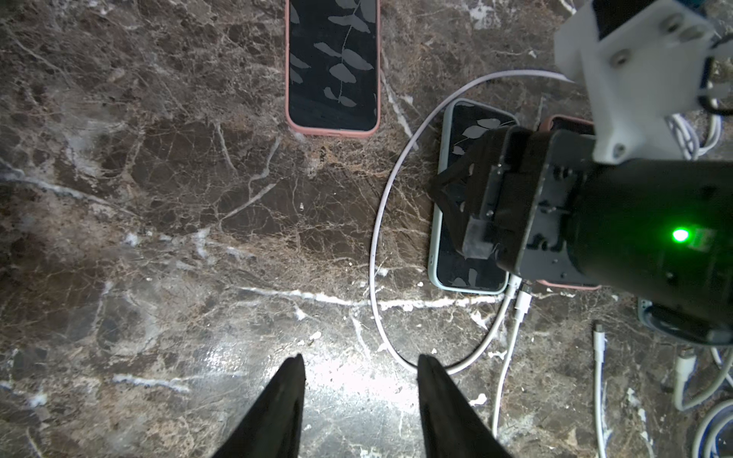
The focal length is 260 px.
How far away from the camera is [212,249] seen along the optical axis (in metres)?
0.184

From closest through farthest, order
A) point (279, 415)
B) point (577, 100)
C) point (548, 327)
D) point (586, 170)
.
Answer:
point (279, 415), point (586, 170), point (548, 327), point (577, 100)

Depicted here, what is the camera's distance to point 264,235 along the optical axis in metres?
0.192

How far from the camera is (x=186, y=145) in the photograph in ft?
0.607

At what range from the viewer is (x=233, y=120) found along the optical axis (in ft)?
0.632

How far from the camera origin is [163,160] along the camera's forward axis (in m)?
0.182

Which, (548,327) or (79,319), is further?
(548,327)

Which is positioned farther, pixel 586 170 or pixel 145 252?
pixel 145 252

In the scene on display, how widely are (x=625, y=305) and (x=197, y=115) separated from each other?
421 millimetres

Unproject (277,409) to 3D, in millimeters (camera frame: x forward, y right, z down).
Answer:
(68, -22, 47)

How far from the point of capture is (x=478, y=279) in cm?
21.7

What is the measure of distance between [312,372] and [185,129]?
0.627 ft

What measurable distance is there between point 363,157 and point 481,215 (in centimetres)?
11.1

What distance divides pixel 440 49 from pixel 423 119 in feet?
0.212

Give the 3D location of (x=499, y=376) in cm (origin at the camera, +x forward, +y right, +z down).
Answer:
(22.6, 12.3, 12.8)

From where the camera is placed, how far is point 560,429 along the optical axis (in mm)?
236

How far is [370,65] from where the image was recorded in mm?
214

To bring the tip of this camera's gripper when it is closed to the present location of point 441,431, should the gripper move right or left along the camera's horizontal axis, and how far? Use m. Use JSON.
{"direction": "right", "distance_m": 0.024}

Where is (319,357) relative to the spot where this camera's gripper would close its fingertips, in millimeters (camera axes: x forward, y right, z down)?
(99, -31, 46)

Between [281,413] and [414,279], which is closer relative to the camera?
[281,413]

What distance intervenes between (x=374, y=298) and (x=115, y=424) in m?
0.188

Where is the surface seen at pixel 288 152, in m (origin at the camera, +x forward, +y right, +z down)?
(0.199, -0.055, -0.050)

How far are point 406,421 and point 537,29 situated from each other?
361 mm

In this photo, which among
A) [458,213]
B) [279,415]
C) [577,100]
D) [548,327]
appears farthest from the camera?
[577,100]

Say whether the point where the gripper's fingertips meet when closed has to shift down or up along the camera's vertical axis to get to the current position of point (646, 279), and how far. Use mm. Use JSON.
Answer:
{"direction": "up", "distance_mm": 32}

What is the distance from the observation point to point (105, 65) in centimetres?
17.7

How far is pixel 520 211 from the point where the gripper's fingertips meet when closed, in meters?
0.095
